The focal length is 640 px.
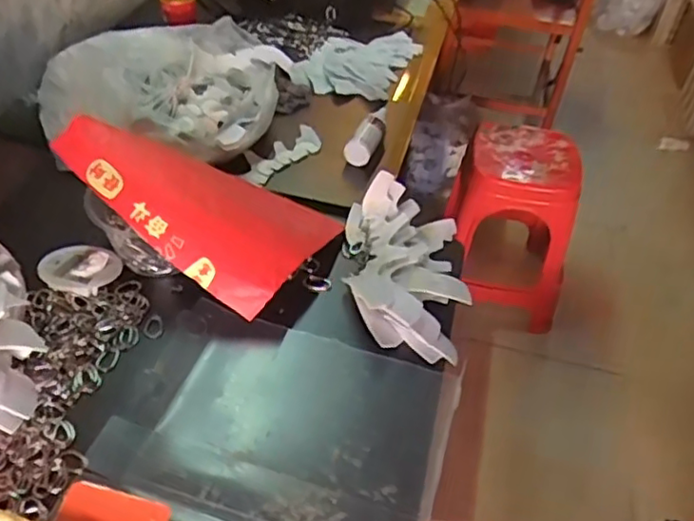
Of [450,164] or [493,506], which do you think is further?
[450,164]

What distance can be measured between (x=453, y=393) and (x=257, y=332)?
0.222m

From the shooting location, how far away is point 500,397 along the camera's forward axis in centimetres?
173.0

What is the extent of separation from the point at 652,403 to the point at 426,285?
1343mm

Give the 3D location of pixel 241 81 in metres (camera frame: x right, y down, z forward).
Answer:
(-0.165, -0.281, 1.004)

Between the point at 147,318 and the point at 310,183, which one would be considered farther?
the point at 310,183

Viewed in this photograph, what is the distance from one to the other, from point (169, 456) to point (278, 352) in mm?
159

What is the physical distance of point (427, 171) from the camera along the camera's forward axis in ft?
7.291

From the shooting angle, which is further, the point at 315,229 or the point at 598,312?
the point at 598,312

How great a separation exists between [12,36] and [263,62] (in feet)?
1.235

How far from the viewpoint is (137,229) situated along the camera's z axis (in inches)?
27.29

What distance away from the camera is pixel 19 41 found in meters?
0.981

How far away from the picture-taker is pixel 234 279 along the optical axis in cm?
68.7

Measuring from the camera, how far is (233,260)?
27.12 inches

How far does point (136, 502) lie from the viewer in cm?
47.7

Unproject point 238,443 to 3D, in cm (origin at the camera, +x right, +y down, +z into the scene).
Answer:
(-10.4, 17.5, 61.3)

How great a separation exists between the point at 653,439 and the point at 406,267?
4.395 ft

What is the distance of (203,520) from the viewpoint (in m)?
0.555

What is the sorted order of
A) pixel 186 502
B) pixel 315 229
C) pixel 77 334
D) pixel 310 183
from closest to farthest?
pixel 186 502 → pixel 77 334 → pixel 315 229 → pixel 310 183

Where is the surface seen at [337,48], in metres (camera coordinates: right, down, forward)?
(-0.017, -0.400, 1.204)

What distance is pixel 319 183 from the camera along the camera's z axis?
896mm

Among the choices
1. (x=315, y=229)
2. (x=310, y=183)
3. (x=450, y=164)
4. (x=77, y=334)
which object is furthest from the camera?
(x=450, y=164)

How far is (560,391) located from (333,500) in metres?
1.325
